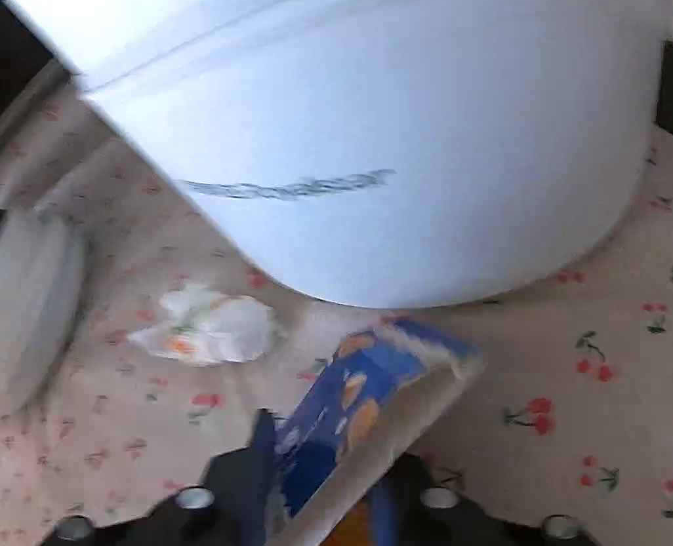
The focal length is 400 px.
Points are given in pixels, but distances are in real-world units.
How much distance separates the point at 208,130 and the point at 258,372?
0.10 m

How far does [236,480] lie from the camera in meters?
0.08

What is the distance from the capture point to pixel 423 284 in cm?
12.1

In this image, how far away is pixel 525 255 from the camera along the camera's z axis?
11.0 centimetres

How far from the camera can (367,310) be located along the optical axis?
0.15 m

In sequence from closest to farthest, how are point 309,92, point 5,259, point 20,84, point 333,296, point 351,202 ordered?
point 309,92 < point 351,202 < point 333,296 < point 5,259 < point 20,84

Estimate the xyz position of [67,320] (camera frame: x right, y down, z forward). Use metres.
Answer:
(-0.173, 0.026, 0.219)

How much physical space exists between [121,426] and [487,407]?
0.551 feet

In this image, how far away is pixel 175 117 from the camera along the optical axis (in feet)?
0.28

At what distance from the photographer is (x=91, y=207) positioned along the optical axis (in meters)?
0.31

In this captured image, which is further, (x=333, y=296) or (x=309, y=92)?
(x=333, y=296)

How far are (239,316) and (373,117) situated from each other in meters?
0.10

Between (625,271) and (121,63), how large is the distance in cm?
16.4

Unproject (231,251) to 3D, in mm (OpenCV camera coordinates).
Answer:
(-53, -12, 201)

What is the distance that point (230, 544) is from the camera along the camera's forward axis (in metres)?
0.06

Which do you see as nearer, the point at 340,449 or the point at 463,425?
the point at 340,449

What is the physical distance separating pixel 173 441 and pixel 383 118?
0.497ft

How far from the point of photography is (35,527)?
16.3 cm

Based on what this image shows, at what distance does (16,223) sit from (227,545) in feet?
0.84

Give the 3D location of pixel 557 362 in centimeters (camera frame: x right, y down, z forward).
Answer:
(7.2, 2.7, 11.4)

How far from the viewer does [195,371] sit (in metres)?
0.17

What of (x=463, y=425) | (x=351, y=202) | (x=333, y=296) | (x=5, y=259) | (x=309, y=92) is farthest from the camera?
(x=5, y=259)

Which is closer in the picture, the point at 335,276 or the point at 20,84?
the point at 335,276
